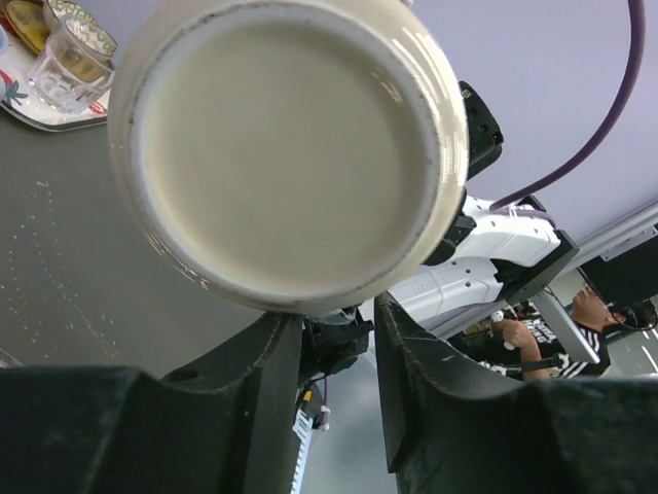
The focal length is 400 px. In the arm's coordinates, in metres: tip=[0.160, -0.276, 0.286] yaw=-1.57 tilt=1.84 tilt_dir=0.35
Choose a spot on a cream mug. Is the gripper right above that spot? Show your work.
Cream mug: at (289, 134)
Where the gripper would land: below the picture
Error right in the picture ≈ -0.057 m
Error up in the picture ≈ -0.039 m (measured in the arm's xy plane; from this camera angle, the point appears above the landing spot)
Picture right, in the arm's axes = (cos(yaw), sin(yaw)) = (cos(-1.57), sin(-1.57)) = (0.001, -1.000)
Picture up, in the arm's axes = (-sin(yaw), cos(yaw)) = (1.000, 0.001)
Move = error right × picture right + error up × picture up = -0.057 × (0.001, -1.000) + (-0.039) × (1.000, 0.001) = (-0.039, 0.057) m
Goal = tip + move = (0.160, -0.276) + (-0.039, 0.057) = (0.121, -0.219) m
Distance to move = √((-0.039)² + 0.057²) = 0.069 m
Lined up (within 0.02 m)? 0.069 ≥ 0.02, so no
